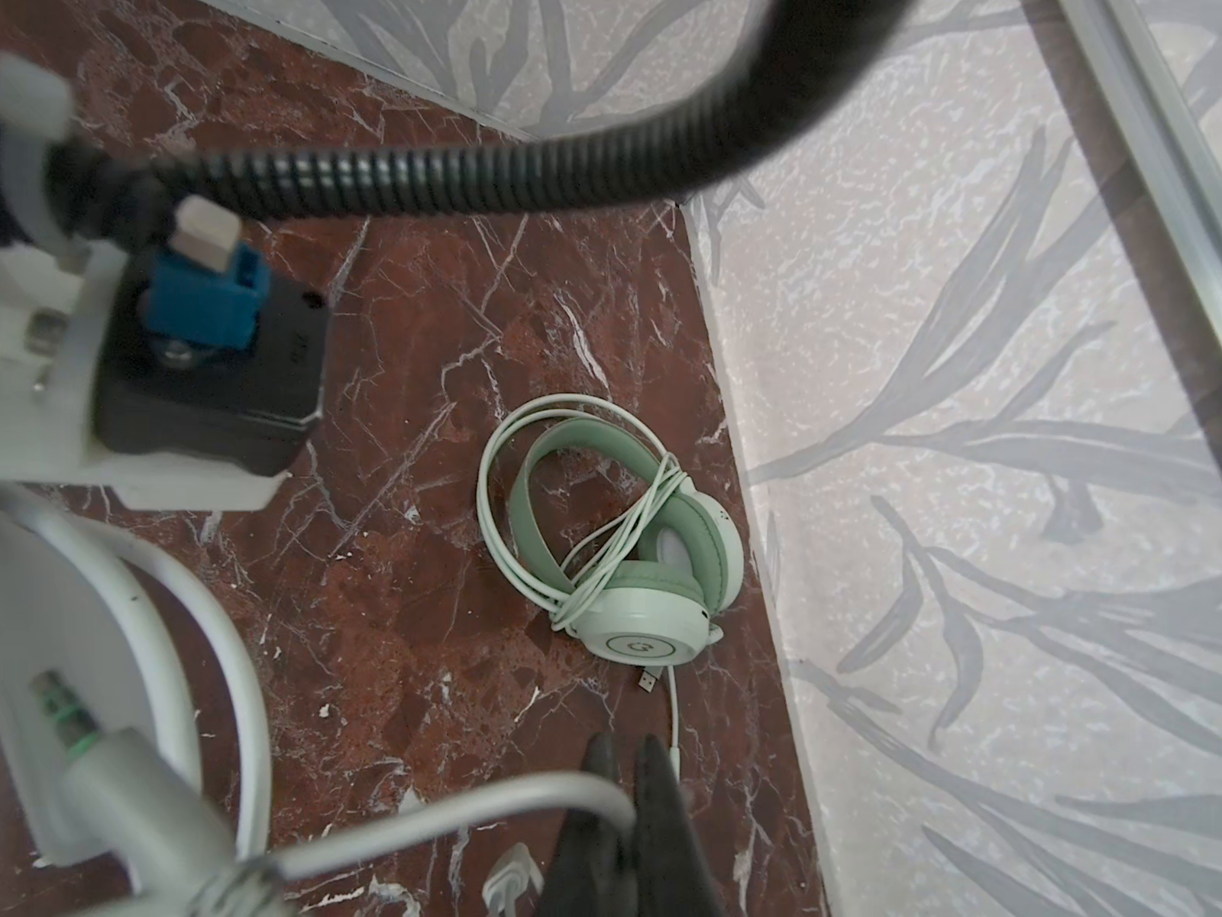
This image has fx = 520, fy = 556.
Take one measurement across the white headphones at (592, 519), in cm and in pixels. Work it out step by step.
Actual size ~ 22.9 cm
Edge pixels: (501, 423), (709, 644)
Size in pixels = sqrt((709 - 501)**2 + (644 - 423)**2) = 303 px
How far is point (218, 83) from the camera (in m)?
0.377
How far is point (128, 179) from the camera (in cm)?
6.9
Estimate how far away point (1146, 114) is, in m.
0.339
